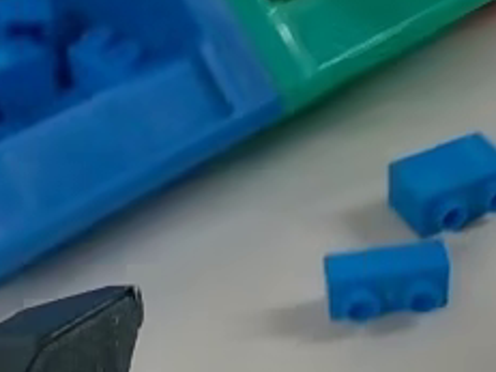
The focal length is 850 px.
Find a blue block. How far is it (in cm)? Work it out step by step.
Position in the image: (441, 188)
Opposite edges: (438, 147), (466, 224)
Apparent size = √((466 − 438)² + (224 − 147)²) = 82 px
Physical size ≈ 2.5 cm
Distance from the camera = focal length × physical size ÷ apparent size = 850 × 2.5 ÷ 82 = 25.9 cm
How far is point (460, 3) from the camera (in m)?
0.288
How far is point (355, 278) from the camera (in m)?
0.213
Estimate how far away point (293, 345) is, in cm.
21.7
